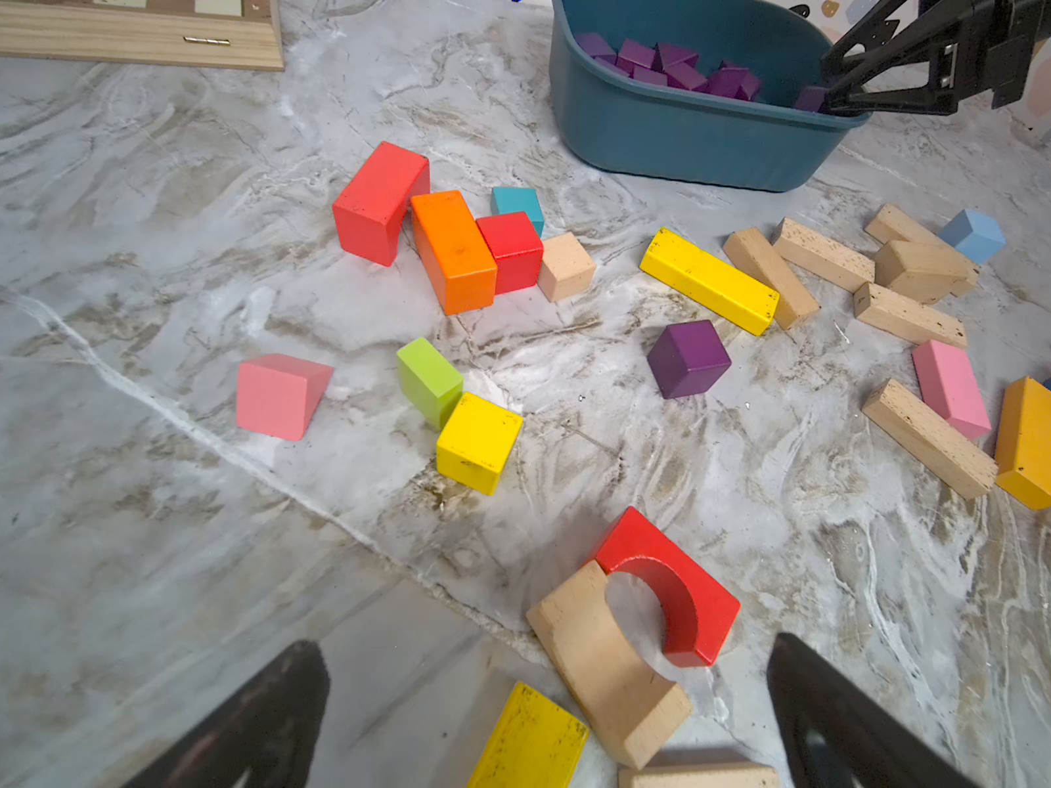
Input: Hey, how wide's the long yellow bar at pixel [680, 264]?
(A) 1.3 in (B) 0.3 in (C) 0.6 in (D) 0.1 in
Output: (A) 1.3 in
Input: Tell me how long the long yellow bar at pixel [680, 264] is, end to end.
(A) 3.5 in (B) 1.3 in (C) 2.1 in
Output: (A) 3.5 in
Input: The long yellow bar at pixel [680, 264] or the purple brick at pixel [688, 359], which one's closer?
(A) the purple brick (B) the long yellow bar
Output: (A) the purple brick
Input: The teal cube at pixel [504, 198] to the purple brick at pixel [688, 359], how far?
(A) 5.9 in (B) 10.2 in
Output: (A) 5.9 in
